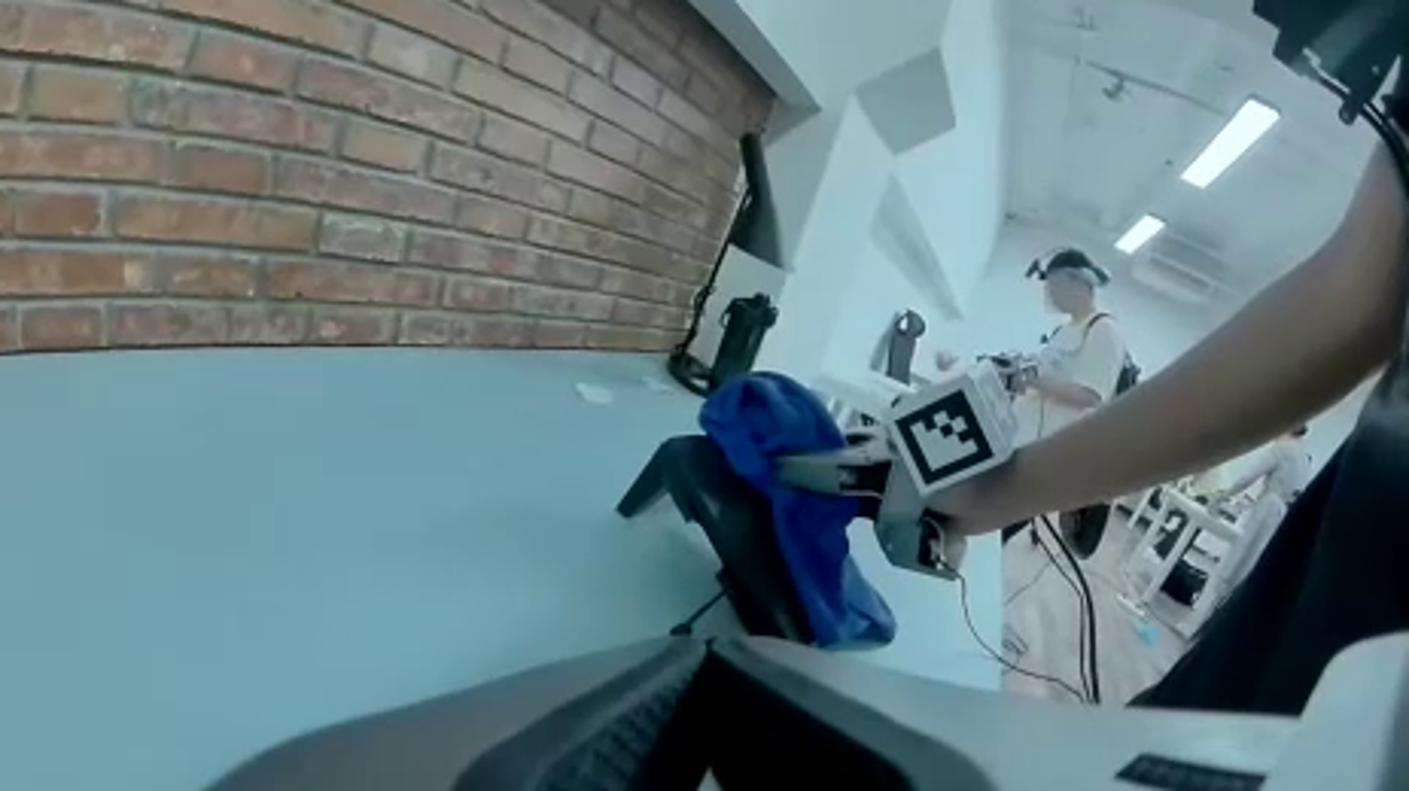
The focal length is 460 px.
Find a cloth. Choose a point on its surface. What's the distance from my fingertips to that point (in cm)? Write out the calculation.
Where the fingertips would meet: at (743, 613), depth ≈ 11.0 cm
Cloth: at (762, 415), depth ≈ 40.1 cm
Forward = object depth - fingertip depth = 40.1 - 11.0 = 29.1 cm
Right of the fingertips ≈ 3.6 cm
Down from the fingertips ≈ -4.2 cm
Total distance = √(forward² + right² + down²) = √(29.1² + 3.6² + (-4.2)²) = 29.6 cm
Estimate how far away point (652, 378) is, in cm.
86.0
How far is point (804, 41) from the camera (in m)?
0.774
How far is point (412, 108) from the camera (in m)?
0.462
